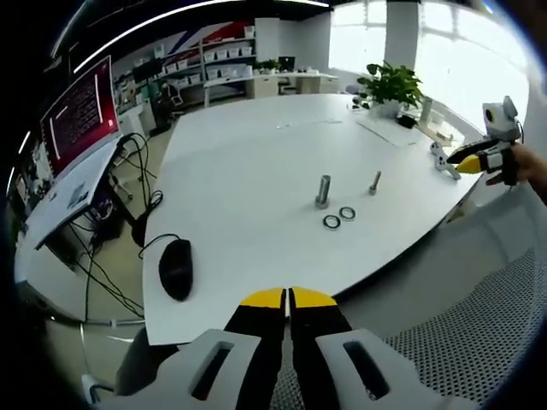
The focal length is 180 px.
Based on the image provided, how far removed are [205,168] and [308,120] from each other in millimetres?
486

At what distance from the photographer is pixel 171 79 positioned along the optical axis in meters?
3.30

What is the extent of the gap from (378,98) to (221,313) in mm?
1123

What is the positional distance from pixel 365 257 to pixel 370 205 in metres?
0.13

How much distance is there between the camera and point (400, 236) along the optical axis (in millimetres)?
314

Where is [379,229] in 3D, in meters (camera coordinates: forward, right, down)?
(0.327, 0.192, 0.045)

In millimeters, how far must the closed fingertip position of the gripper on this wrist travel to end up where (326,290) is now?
168

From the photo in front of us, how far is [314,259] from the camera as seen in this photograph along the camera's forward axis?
29.2 cm

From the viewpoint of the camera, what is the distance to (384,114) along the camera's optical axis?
2.705 feet

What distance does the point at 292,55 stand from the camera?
3.83 metres

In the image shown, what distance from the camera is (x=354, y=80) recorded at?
2822 mm

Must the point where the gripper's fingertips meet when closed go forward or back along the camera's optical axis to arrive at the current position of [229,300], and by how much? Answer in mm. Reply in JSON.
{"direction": "forward", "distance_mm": 121}

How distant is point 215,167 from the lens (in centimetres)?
47.8

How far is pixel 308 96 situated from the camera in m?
1.08

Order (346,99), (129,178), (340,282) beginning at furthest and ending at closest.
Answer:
1. (129,178)
2. (346,99)
3. (340,282)

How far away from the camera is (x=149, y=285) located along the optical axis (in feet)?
0.81

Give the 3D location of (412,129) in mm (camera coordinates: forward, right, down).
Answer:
(772, 736, -446)

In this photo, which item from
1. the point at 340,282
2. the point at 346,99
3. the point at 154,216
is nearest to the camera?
the point at 340,282

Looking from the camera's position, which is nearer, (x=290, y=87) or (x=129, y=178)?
(x=129, y=178)

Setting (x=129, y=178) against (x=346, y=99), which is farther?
(x=129, y=178)

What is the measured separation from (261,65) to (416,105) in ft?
10.32

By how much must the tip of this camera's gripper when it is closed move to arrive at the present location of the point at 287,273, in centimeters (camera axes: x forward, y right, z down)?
(15.2, 0.9, 5.6)

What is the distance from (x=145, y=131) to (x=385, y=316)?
446.4 cm

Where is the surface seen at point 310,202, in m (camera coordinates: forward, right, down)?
(0.381, 0.057, -0.011)

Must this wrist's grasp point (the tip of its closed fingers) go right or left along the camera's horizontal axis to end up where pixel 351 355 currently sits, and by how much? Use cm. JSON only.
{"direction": "right", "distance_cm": 2.9}

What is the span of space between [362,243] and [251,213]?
225 mm

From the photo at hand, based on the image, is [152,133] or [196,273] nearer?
[196,273]
